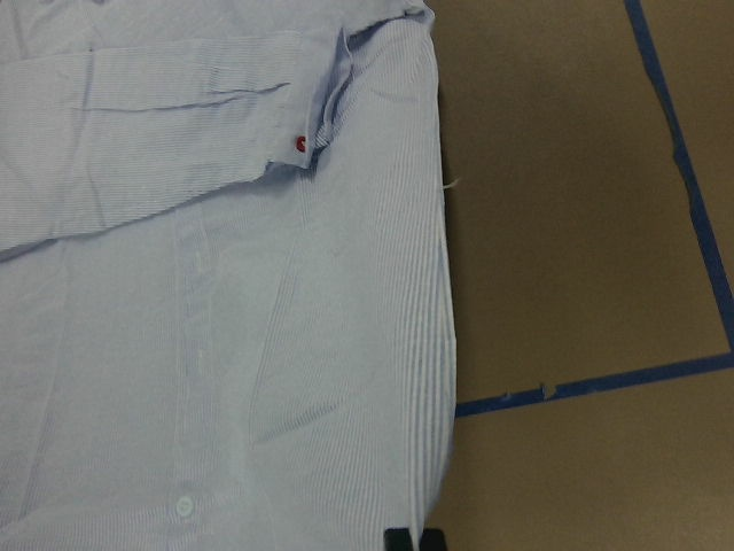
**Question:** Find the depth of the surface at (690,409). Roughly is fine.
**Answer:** about 35cm

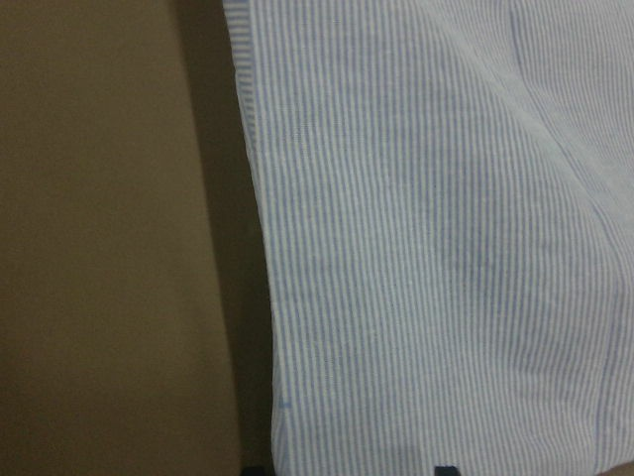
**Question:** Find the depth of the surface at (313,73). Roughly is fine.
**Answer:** about 16cm

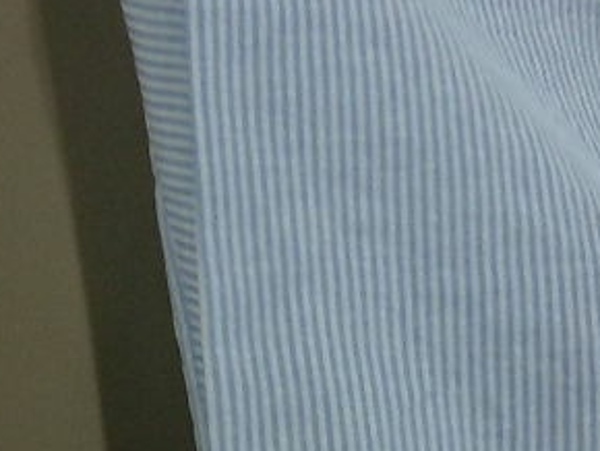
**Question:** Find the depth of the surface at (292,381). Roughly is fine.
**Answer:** about 17cm

